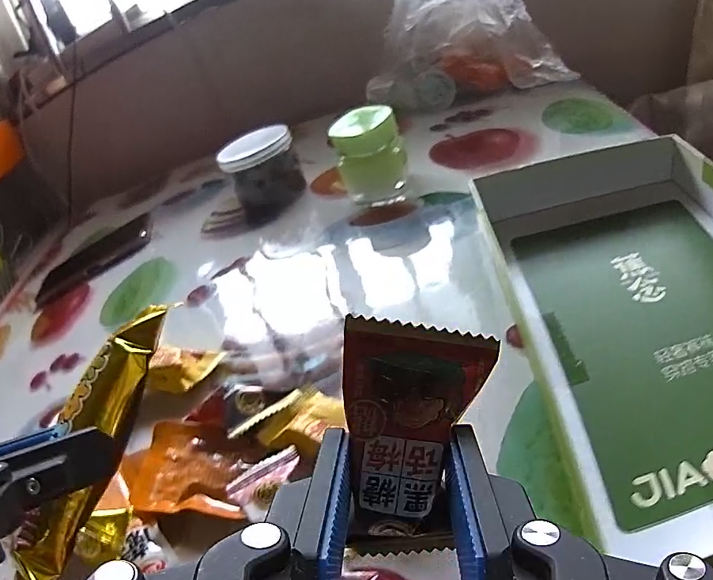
**how far away is pixel (305,360) from the camera in this shot
(in inches)**
10.5 inches

**Quick one: depth of pixel (143,54) in inches?**
23.9 inches

**distance from pixel (143,54) to pixel (88,354) in inches?**
18.9 inches

